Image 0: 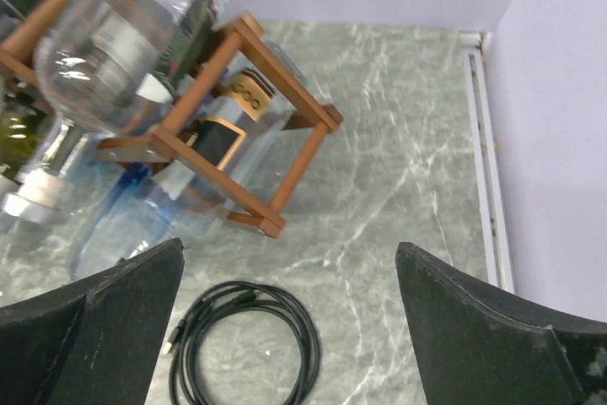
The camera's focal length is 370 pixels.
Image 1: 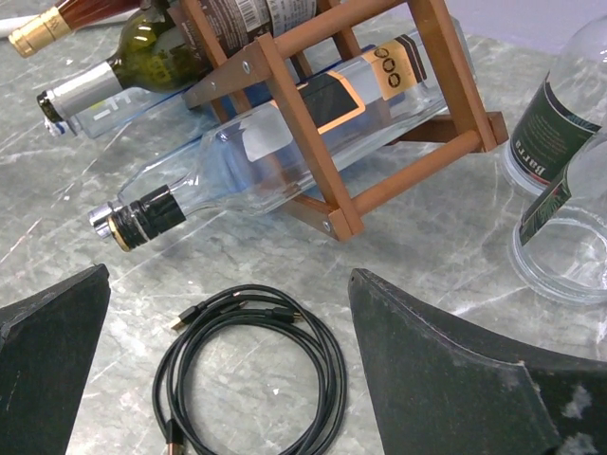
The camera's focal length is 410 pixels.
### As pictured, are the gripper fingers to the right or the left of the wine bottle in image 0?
right

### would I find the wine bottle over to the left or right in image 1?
left

